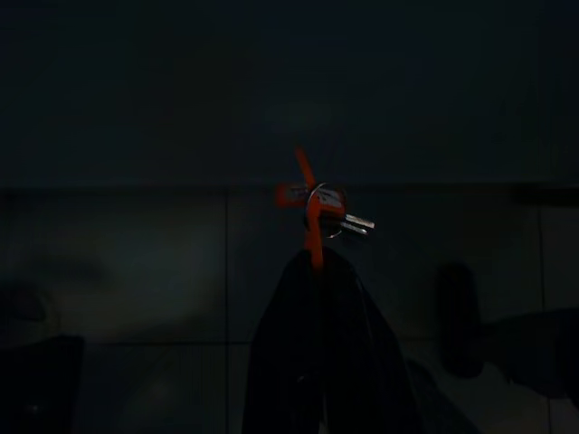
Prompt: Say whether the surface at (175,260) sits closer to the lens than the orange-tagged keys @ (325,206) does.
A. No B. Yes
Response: A

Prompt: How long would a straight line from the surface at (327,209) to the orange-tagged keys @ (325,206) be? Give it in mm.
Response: 2mm

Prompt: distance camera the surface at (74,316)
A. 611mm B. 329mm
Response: A

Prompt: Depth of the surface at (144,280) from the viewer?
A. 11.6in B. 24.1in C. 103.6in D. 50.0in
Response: B

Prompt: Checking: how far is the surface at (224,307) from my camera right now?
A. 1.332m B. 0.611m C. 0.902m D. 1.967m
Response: B

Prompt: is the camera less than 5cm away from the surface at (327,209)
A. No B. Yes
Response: A

